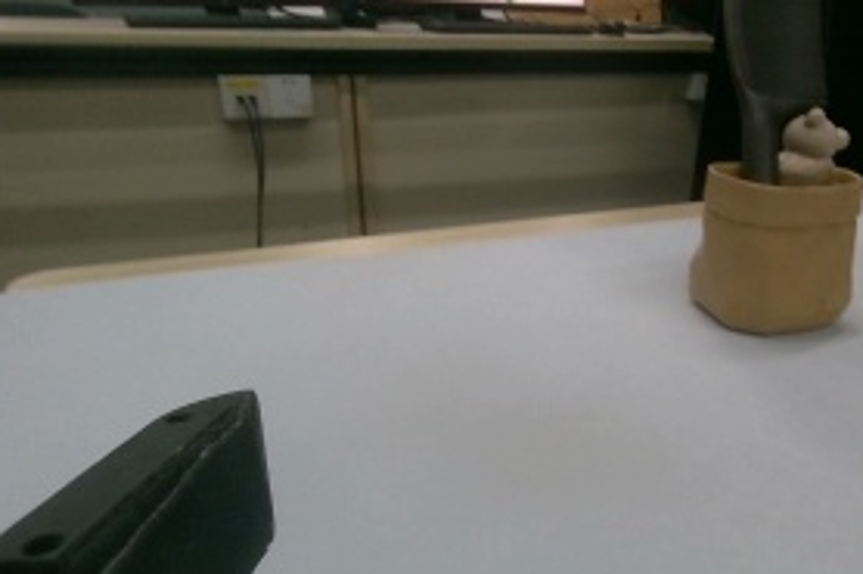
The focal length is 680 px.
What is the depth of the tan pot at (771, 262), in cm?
34.2
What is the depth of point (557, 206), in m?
1.786
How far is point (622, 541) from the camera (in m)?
0.221
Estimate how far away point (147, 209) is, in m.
1.308
